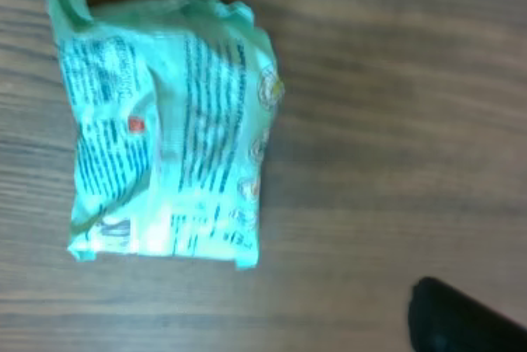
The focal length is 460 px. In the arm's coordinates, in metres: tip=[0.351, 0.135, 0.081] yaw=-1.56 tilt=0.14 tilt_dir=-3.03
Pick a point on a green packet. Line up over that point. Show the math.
Green packet: at (173, 84)
Going straight down, the gripper lands at: (200, 158)
Gap right in the picture ≈ -0.008 m
Gap up in the picture ≈ 0.023 m
Picture right, in the arm's axes = (cos(yaw), sin(yaw)) = (cos(-1.56), sin(-1.56)) = (0.011, -1.000)
Picture up, in the arm's axes = (-sin(yaw), cos(yaw)) = (1.000, 0.011)
Move = gap right · picture right + gap up · picture up = -0.008 · (0.011, -1.000) + 0.023 · (1.000, 0.011) = (0.023, 0.008) m
New position = tip + move = (0.351, 0.135) + (0.023, 0.008) = (0.374, 0.143) m
Distance to move = √(0.023² + 0.008²) = 0.024 m
Lined up before the move (within 0.02 m)? 0.024 ≥ 0.02, so no
